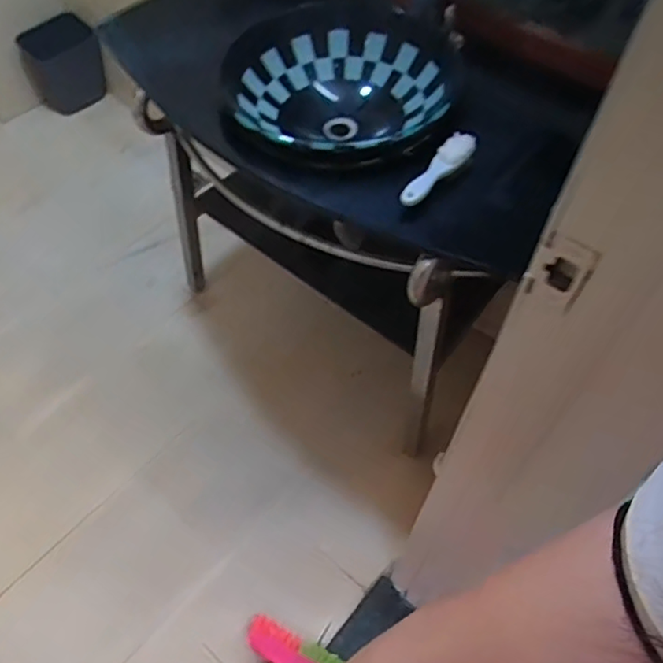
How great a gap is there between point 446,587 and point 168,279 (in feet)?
3.677

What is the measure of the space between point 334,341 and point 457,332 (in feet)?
2.129

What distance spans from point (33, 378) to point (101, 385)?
0.185 metres

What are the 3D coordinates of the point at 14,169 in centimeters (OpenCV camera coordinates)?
(-110.6, -56.5, 210.3)

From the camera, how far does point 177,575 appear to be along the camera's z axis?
4.549 feet

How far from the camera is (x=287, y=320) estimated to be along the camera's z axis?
172.3 cm

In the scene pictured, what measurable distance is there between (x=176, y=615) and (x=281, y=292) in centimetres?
81.5

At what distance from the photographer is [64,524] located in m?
1.442

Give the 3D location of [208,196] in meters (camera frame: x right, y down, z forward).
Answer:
(-0.288, -0.315, 1.407)

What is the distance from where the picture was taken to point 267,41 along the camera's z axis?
1.097 m

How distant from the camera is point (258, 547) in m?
1.436

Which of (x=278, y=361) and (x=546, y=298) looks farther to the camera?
(x=278, y=361)

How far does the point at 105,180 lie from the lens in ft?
6.214

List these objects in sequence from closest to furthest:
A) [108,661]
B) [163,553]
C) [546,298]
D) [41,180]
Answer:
1. [546,298]
2. [108,661]
3. [163,553]
4. [41,180]

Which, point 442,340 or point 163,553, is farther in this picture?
point 163,553

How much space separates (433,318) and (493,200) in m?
0.254

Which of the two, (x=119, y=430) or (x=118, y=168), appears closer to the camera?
(x=119, y=430)

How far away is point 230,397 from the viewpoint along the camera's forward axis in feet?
5.620

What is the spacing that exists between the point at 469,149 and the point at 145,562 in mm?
1147

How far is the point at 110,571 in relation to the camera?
137.9 centimetres

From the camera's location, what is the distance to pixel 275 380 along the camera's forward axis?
6.208 ft

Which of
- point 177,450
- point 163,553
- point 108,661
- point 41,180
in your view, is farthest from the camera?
point 41,180

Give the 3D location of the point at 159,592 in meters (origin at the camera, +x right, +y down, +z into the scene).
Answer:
(-0.388, 0.589, 1.359)
